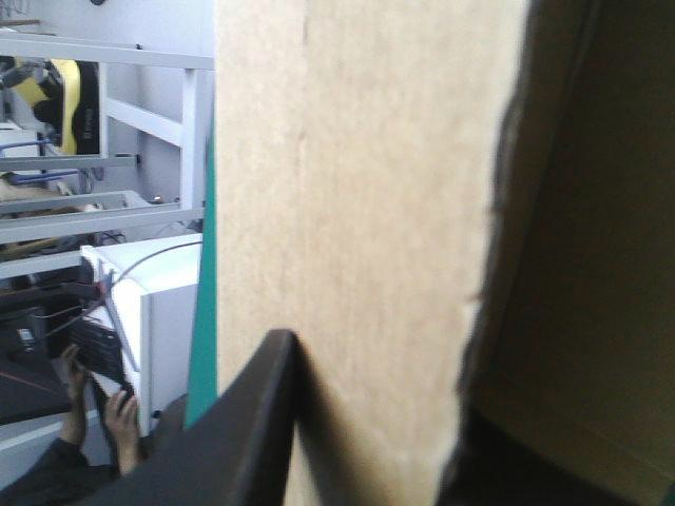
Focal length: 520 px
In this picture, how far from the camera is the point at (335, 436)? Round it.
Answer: 9 cm
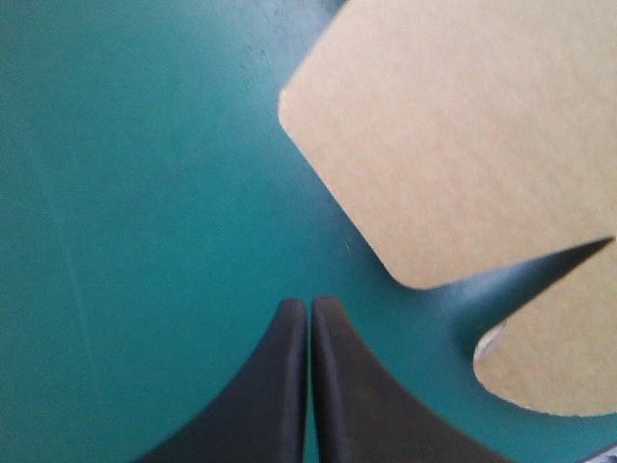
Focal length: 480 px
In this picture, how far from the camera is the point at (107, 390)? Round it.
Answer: 29 cm
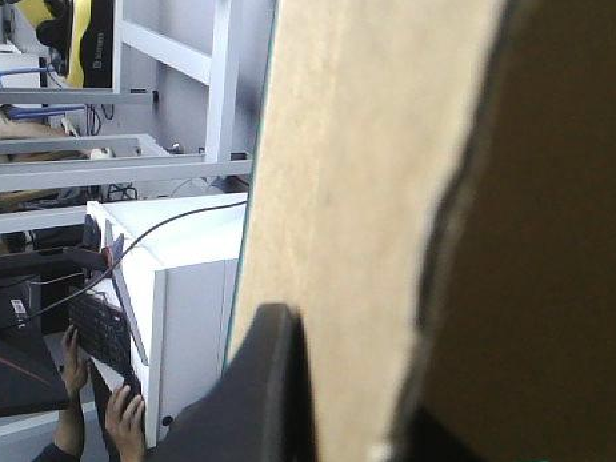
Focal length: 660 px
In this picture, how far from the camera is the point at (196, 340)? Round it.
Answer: 134 cm
